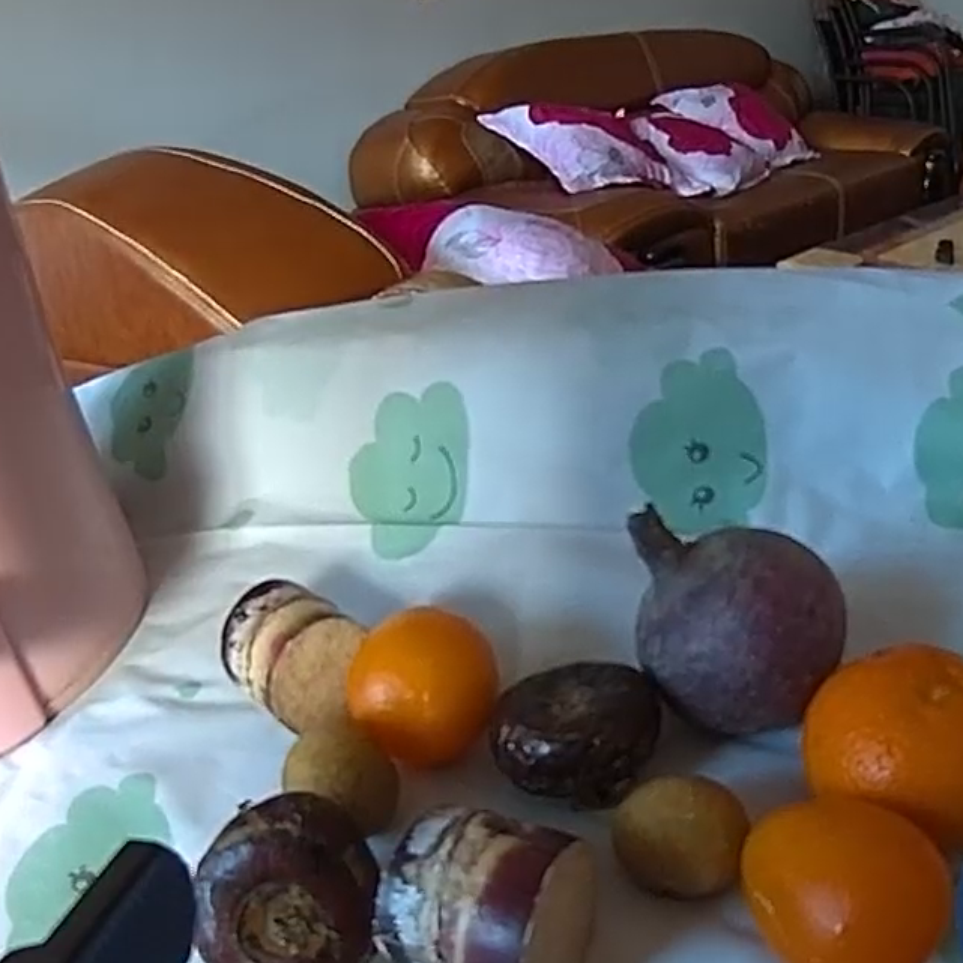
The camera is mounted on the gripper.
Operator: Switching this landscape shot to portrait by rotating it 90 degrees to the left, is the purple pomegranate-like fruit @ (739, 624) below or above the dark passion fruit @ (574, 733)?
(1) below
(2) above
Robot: 2
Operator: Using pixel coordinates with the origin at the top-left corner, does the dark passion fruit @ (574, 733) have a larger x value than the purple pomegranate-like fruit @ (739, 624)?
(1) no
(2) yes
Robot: 1
